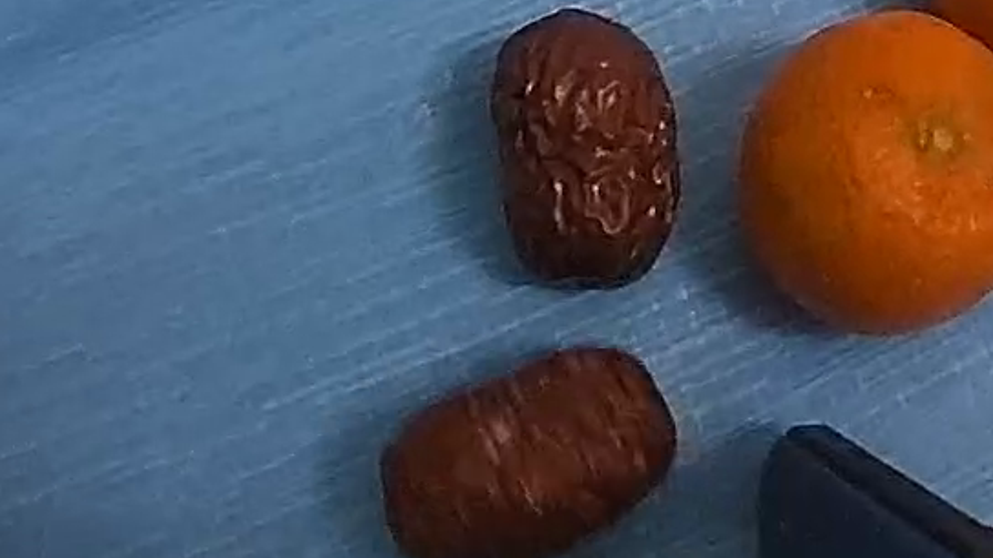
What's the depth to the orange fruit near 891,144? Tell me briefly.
The estimated depth of the orange fruit near 891,144 from the camera is 13.7 cm.

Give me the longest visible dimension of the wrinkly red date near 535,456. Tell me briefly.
Taking its longest dimension, the wrinkly red date near 535,456 measures about 3.2 cm.

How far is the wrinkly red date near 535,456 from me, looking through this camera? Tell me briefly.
The wrinkly red date near 535,456 is at a depth of 13.7 cm.

